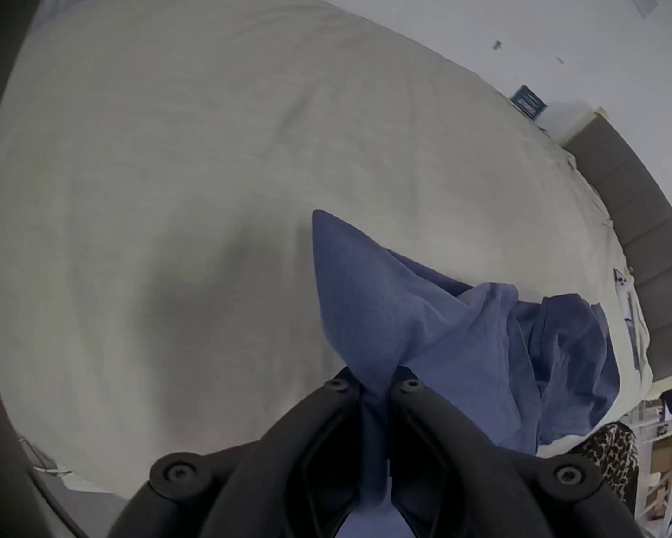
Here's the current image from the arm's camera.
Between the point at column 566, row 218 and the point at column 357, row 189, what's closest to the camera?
point at column 357, row 189
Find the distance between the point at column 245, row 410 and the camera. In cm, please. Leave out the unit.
13.7
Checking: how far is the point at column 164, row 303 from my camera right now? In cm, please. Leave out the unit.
14.4
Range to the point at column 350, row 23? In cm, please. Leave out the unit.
49.5
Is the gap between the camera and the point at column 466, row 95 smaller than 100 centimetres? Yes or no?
Yes.
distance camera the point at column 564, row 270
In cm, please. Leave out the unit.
34.7
